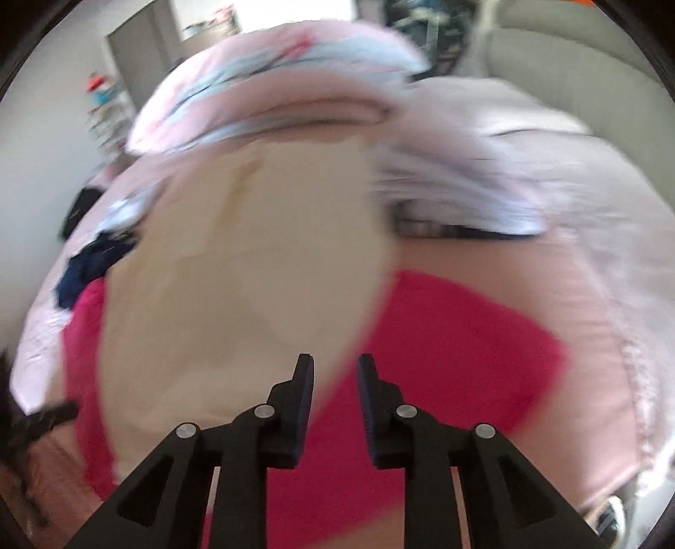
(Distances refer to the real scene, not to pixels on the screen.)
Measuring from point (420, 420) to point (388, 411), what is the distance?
13 mm

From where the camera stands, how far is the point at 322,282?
0.891 feet

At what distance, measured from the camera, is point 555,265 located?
0.23m

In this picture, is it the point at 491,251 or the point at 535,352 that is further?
the point at 491,251

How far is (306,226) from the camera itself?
0.33 meters

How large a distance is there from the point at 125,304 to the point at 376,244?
38.6cm

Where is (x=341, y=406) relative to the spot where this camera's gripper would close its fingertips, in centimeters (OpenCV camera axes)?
(0.3, 5.4, 6.9)

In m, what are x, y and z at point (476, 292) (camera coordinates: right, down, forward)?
(0.139, -0.002, 0.233)

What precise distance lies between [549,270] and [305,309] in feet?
0.93

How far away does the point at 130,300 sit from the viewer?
31.7 cm

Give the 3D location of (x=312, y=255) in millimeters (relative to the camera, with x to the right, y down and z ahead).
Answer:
(-27, -44, 297)

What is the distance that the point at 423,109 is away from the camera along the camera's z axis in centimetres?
53.5

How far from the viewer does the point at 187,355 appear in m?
0.25

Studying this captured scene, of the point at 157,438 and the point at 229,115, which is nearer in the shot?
the point at 157,438

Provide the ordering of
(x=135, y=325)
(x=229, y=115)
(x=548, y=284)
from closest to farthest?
(x=548, y=284)
(x=135, y=325)
(x=229, y=115)

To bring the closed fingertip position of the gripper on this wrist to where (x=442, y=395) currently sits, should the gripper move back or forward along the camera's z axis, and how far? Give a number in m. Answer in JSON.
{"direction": "forward", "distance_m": 0.058}

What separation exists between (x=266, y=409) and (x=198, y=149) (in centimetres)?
87.3

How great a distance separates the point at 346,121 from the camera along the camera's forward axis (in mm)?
543

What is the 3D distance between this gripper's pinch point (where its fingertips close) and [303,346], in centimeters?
11.1

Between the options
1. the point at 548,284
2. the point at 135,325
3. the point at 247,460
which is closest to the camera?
the point at 247,460

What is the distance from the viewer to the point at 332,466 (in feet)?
0.56

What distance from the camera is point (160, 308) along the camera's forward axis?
11.57 inches

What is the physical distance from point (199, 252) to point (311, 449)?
0.30 metres

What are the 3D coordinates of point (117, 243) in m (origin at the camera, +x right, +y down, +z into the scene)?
(-0.460, -0.105, 0.397)

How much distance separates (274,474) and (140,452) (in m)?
0.17

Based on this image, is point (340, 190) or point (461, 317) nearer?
point (461, 317)

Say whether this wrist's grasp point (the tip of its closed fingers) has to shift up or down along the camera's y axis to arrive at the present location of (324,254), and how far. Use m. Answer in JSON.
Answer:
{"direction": "up", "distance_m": 0.082}
